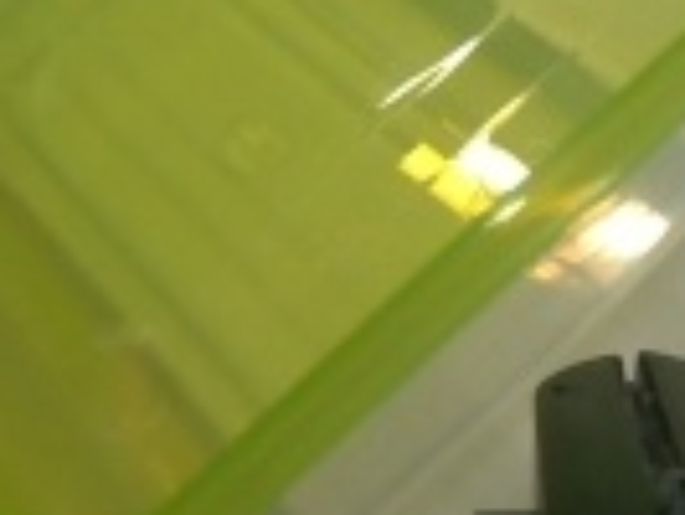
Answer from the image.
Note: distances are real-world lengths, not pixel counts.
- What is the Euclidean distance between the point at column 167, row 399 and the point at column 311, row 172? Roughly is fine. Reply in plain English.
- The distance of the point at column 167, row 399 from the point at column 311, row 172 is about 4 centimeters.
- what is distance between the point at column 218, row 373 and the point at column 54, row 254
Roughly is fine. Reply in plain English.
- Taking depth into account, the point at column 218, row 373 and the point at column 54, row 254 are 4 centimeters apart.
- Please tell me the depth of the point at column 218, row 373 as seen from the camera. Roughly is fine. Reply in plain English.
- The distance from the camera to the point at column 218, row 373 is 18 centimeters.
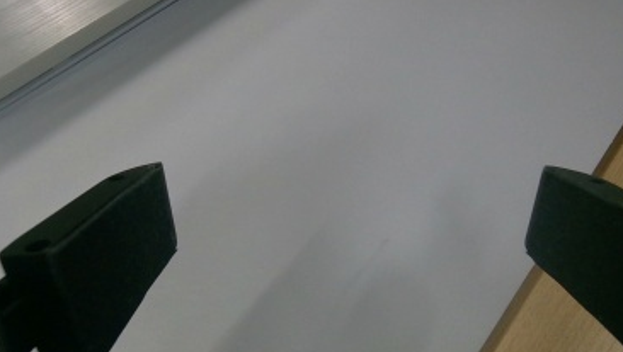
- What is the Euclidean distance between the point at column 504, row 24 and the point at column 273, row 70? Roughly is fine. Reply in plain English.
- The distance of the point at column 504, row 24 from the point at column 273, row 70 is about 13 centimeters.
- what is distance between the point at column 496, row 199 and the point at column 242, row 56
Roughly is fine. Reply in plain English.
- Taking depth into account, the point at column 496, row 199 and the point at column 242, row 56 are 15 centimeters apart.
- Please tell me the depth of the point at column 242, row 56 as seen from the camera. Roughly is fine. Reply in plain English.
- The distance from the camera to the point at column 242, row 56 is 21 centimeters.
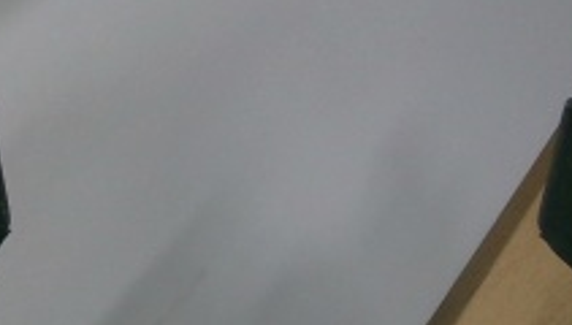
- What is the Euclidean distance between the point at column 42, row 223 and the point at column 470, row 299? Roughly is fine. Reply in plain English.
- The distance of the point at column 42, row 223 from the point at column 470, row 299 is about 10 centimeters.
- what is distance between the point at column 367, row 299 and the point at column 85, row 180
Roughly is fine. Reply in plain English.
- Taking depth into account, the point at column 367, row 299 and the point at column 85, row 180 are 7 centimeters apart.
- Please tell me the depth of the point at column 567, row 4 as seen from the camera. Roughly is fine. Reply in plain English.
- The distance from the camera to the point at column 567, row 4 is 18 centimeters.
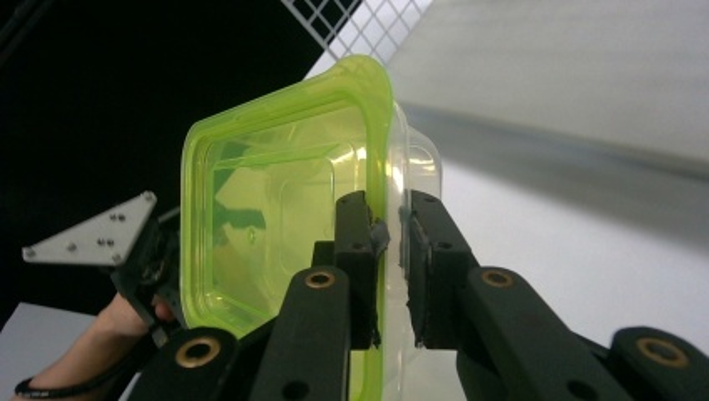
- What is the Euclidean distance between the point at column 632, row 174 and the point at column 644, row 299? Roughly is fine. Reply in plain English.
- The distance of the point at column 632, row 174 from the point at column 644, row 299 is about 8 centimeters.
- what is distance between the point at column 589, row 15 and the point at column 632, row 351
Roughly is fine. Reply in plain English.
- Taking depth into account, the point at column 589, row 15 and the point at column 632, row 351 are 30 centimeters apart.
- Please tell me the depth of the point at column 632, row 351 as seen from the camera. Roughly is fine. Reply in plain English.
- The distance from the camera to the point at column 632, row 351 is 5 centimeters.
